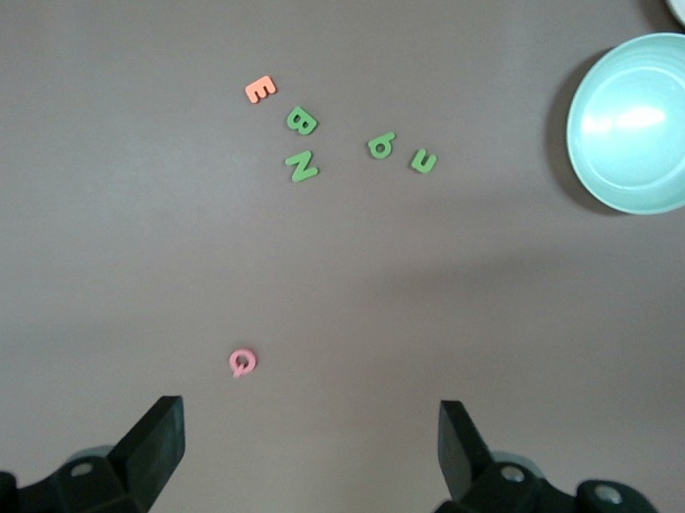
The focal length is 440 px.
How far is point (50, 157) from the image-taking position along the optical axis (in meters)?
0.513

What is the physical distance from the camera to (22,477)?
582 mm

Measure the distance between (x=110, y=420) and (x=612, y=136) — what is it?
73.0 cm

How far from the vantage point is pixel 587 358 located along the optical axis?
1.854 ft

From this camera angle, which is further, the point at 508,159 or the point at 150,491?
the point at 508,159

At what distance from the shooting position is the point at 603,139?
0.515 meters

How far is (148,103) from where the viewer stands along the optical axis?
505 millimetres

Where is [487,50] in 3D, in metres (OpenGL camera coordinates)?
(0.168, 0.239, -0.501)

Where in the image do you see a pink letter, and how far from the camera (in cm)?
(243, 363), 55.7 cm

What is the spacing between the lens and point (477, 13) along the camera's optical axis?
49.5cm

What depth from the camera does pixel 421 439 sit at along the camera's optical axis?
0.581 m

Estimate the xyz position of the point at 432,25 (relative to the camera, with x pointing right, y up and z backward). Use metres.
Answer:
(0.103, 0.266, -0.496)

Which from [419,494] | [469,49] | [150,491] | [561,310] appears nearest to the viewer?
[150,491]

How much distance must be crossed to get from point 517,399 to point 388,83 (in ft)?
1.431

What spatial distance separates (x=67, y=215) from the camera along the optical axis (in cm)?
52.5

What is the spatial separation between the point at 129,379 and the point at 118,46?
41.0 centimetres

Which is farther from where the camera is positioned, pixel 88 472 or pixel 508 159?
pixel 508 159

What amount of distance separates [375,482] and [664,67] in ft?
2.056
